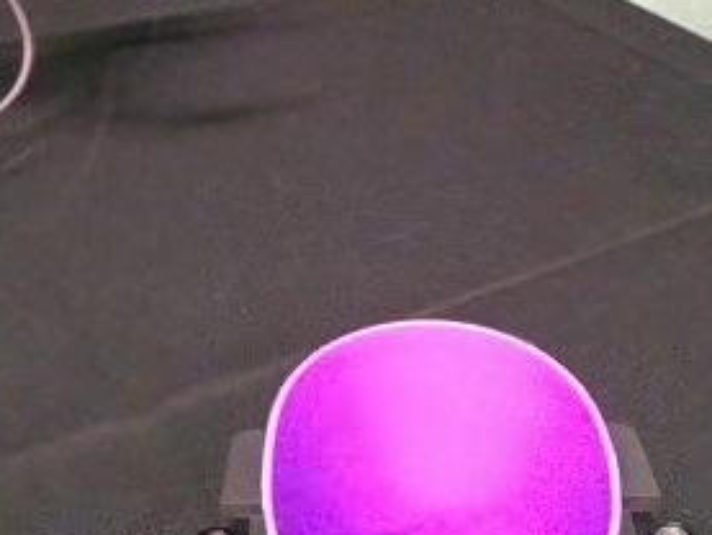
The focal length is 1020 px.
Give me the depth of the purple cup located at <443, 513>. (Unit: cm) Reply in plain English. Looking through the camera, the purple cup located at <443, 513> is about 18.4 centimeters away.
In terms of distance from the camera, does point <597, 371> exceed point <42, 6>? No
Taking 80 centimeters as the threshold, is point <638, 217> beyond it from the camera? No
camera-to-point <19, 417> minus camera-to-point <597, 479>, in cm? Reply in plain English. Relative to point <597, 479>, point <19, 417> is further back by 12.7 centimeters.
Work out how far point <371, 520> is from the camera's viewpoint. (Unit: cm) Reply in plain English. Point <371, 520> sits 18.3 centimeters from the camera.
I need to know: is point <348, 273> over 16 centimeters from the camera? Yes
